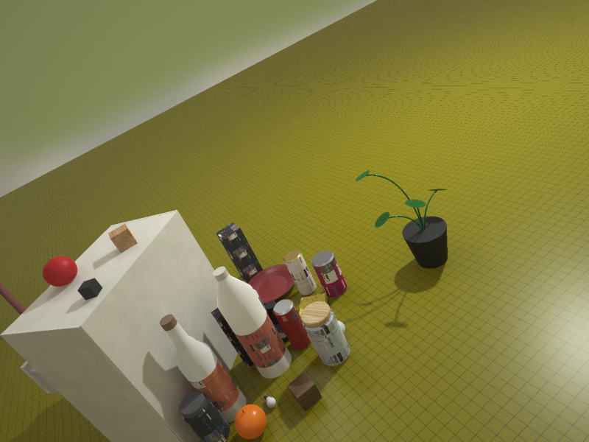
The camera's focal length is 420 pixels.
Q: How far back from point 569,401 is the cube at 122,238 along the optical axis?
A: approx. 201 millimeters
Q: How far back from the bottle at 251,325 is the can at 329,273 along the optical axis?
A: approx. 192 millimeters
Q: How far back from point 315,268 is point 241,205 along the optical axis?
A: approx. 803 millimeters
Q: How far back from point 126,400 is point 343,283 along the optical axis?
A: approx. 313 millimeters
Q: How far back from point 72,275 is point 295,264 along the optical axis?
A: approx. 277 millimeters
